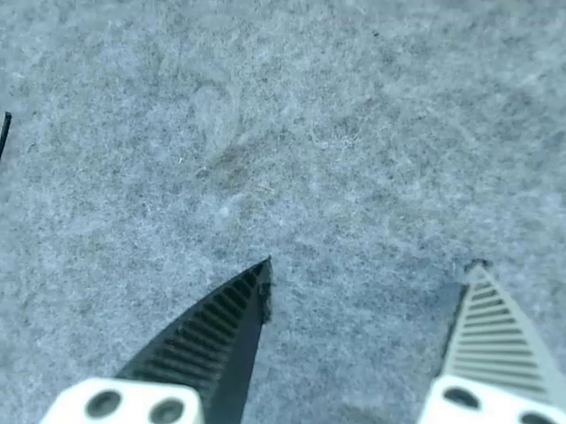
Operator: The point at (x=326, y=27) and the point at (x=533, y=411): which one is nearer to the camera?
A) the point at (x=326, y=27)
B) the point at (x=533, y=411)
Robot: B) the point at (x=533, y=411)
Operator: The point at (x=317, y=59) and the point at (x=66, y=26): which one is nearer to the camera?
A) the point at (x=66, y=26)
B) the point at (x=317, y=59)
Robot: B) the point at (x=317, y=59)
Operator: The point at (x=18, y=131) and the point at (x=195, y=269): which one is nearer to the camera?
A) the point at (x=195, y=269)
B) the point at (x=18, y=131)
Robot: A) the point at (x=195, y=269)
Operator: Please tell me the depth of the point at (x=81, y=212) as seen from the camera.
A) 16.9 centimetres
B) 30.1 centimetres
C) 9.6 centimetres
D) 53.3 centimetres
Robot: A) 16.9 centimetres
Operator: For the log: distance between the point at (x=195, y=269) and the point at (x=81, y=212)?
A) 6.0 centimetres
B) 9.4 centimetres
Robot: A) 6.0 centimetres
